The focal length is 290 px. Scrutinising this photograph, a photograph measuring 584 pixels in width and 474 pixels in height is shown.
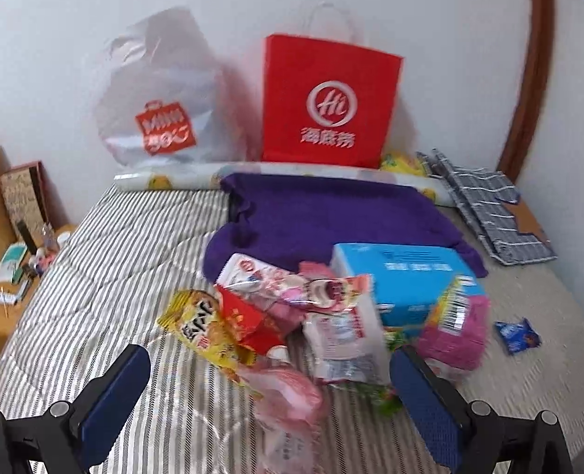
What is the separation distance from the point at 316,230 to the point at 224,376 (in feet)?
0.785

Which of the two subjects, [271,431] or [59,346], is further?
[59,346]

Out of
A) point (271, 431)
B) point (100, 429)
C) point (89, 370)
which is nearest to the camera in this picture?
point (100, 429)

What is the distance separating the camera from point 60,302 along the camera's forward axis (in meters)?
0.235

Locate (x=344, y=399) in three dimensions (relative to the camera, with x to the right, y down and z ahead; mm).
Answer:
(44, 129, 202)

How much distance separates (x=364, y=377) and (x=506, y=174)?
2.609ft

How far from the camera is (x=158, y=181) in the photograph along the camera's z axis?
0.430m

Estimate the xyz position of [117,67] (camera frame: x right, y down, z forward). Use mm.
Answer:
(-248, -260, 312)

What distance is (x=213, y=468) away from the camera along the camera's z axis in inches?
5.63

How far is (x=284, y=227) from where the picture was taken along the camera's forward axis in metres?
0.389

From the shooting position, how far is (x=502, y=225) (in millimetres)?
465

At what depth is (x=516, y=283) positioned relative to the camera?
14.25 inches

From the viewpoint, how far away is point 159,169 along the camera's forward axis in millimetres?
433

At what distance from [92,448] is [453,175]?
61.8cm

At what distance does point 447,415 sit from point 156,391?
0.208 metres

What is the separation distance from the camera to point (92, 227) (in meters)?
0.352

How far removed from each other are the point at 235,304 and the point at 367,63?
446mm

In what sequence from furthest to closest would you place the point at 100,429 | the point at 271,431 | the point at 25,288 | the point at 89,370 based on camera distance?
the point at 25,288 > the point at 89,370 > the point at 271,431 > the point at 100,429

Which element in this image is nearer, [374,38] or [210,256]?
[210,256]

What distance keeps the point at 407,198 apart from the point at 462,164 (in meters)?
0.351

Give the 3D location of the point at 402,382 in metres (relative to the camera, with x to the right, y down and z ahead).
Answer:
(0.043, 0.053, 0.092)

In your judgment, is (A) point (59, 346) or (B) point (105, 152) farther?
(B) point (105, 152)

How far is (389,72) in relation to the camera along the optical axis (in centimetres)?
42.3
